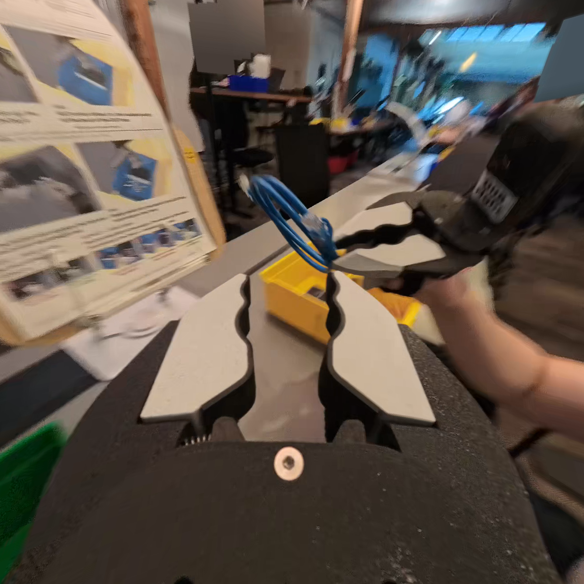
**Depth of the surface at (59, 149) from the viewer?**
That's 29.0 centimeters.

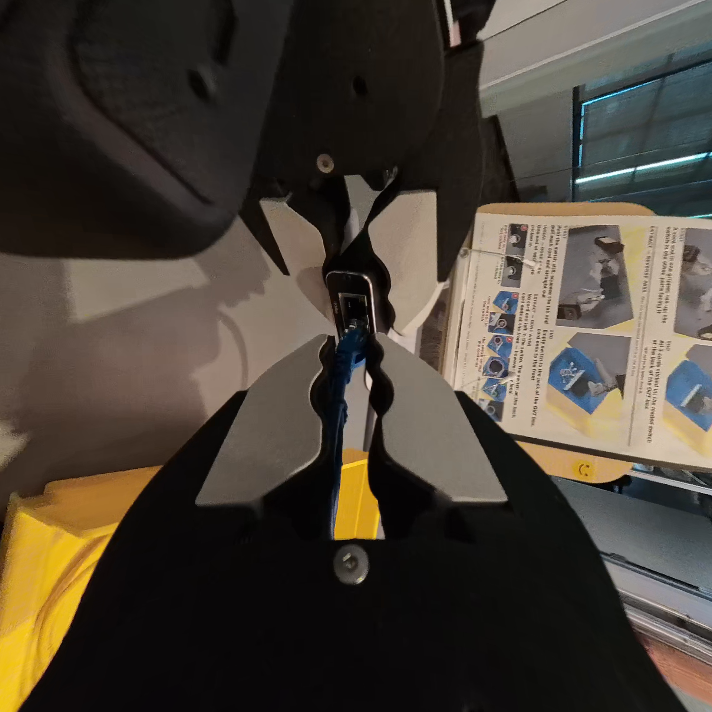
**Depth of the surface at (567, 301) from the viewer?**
That's 37.2 centimeters.

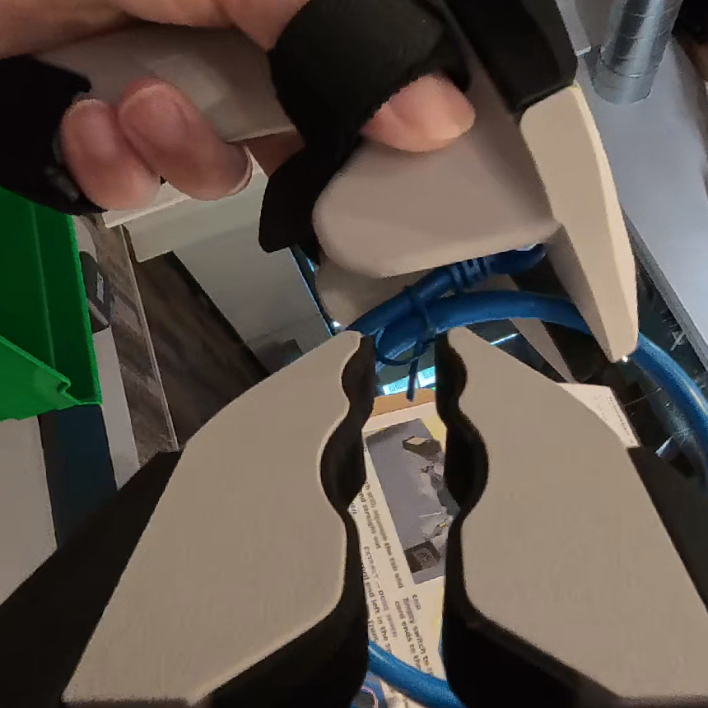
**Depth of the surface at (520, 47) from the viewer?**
That's 12.6 centimeters.

